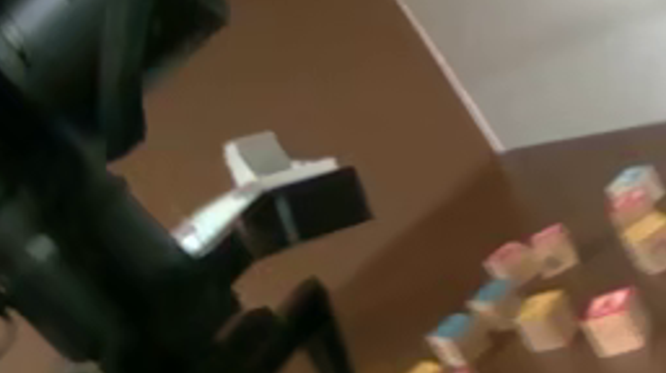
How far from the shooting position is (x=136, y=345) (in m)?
0.268

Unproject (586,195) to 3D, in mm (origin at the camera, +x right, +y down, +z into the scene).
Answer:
(261, 9, 840)

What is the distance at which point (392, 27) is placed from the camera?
116.0cm

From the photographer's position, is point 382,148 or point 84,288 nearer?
point 84,288

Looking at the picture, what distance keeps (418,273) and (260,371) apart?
0.683 metres

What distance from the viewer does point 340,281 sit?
42.57 inches

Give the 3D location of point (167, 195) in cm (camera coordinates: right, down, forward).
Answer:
(-18.9, 1.1, 100.7)

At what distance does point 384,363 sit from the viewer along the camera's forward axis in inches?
30.05

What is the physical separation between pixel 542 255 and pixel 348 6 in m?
0.543

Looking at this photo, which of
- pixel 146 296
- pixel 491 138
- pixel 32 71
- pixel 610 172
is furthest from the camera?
pixel 491 138

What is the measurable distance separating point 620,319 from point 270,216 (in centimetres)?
30.1

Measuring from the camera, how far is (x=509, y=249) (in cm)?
73.8

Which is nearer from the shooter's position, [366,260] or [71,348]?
[71,348]

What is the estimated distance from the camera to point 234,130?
1.048m

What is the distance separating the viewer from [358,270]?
1091 millimetres

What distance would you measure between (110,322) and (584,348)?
0.386 metres

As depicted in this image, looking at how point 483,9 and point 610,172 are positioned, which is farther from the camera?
point 483,9

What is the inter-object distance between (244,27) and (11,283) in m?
0.825

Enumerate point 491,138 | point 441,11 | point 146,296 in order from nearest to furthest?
1. point 146,296
2. point 441,11
3. point 491,138

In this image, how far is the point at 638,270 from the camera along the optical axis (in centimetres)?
62.3

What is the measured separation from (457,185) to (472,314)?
0.515m

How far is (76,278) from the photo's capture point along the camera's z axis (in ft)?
0.910

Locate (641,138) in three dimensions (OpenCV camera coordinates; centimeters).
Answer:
(33.8, -5.3, 89.0)
